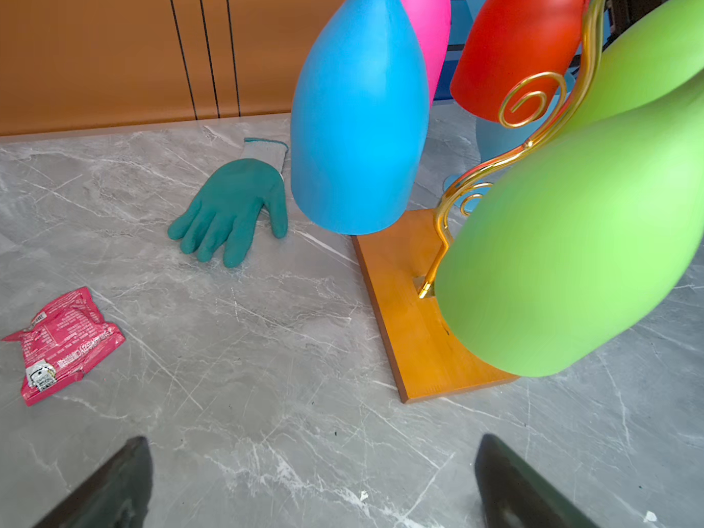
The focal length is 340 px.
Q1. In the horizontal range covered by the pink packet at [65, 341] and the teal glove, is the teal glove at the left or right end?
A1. right

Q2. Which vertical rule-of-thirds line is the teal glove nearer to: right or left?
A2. left

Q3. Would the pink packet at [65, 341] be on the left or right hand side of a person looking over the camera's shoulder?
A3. left

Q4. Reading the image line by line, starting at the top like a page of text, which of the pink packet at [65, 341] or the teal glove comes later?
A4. the pink packet

